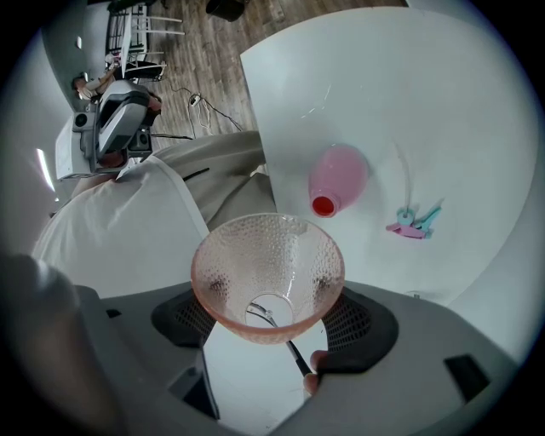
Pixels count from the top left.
Of the two, the spot at pixel 206,114 and the spot at pixel 276,188, the one nearest the camera is the spot at pixel 276,188.
Of the spot at pixel 353,265 and the spot at pixel 345,117, the camera is closer to the spot at pixel 345,117.
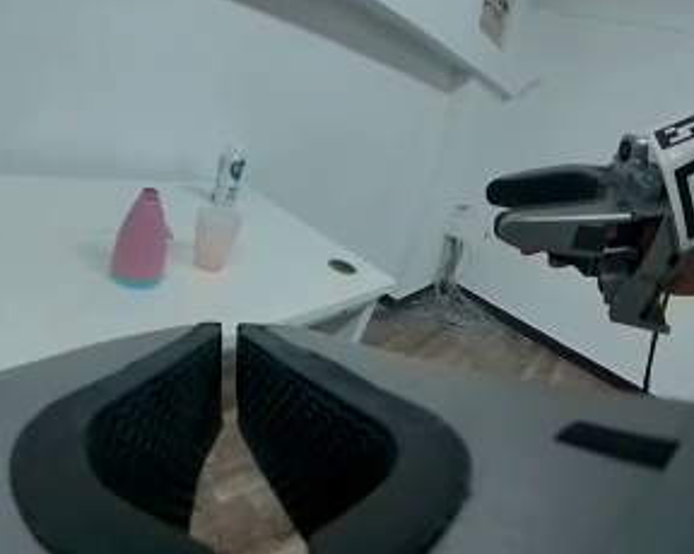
Of the two, the spot at pixel 148,99 and the container located at 140,239, the one nearest the camera is the container located at 140,239.
Of the spot at pixel 136,34 and the spot at pixel 432,352, the camera is closer to the spot at pixel 136,34.
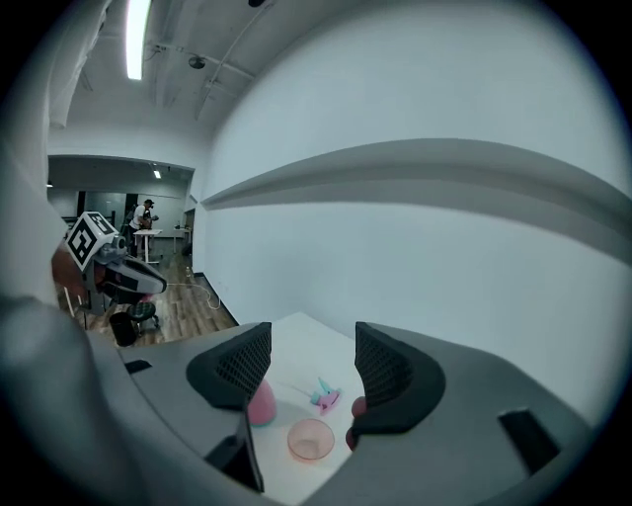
Of the two, the spot at pixel 323,328 and the spot at pixel 378,377, the one nearest the camera is the spot at pixel 378,377.
Of the spot at pixel 323,382 and the spot at pixel 364,204, the camera is closer to the spot at pixel 323,382.
